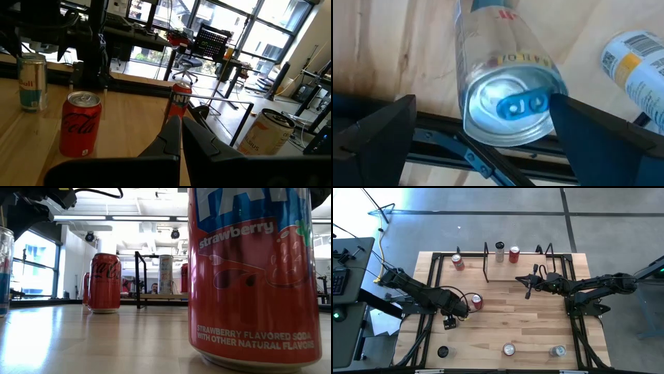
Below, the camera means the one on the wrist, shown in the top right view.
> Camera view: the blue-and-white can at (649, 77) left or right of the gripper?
Right
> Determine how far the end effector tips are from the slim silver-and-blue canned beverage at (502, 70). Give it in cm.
Approx. 2.0 centimetres
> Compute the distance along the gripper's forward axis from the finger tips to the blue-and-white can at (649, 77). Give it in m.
Approx. 0.079 metres
